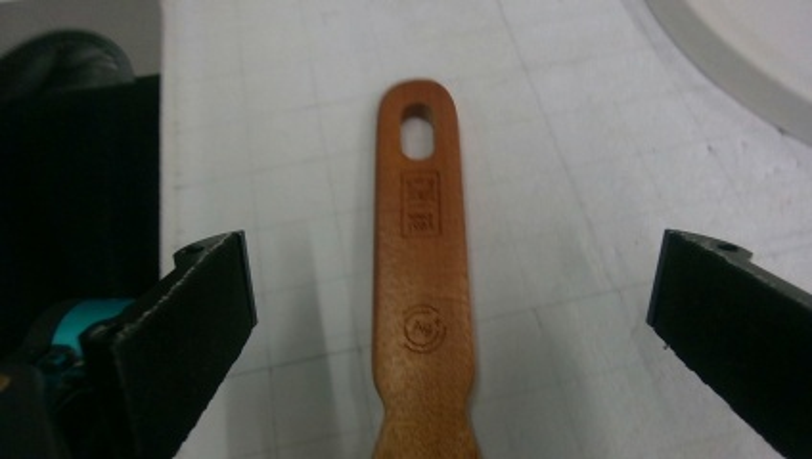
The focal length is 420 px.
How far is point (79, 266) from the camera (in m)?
0.198
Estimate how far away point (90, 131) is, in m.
0.227
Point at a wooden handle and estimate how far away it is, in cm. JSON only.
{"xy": [422, 287], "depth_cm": 10.8}
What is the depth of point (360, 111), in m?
0.136
